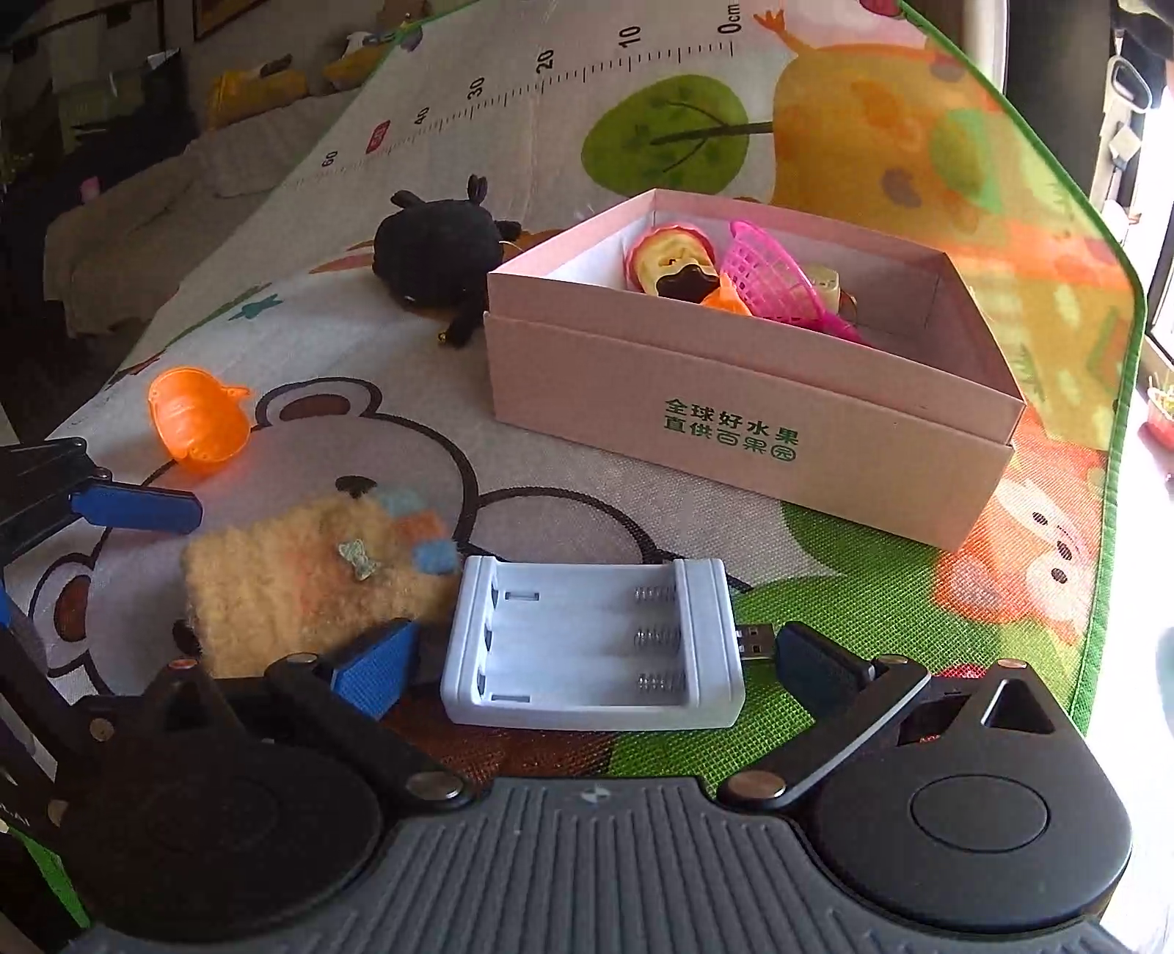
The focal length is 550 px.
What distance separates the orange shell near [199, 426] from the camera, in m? About 0.209m.
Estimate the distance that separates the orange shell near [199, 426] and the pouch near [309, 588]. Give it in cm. About 13.4cm.
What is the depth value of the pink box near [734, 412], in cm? About 17.9cm.
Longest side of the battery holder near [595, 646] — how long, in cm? About 6.8cm.
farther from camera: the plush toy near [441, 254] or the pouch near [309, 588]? The plush toy.
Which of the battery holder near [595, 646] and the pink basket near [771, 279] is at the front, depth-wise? The battery holder.
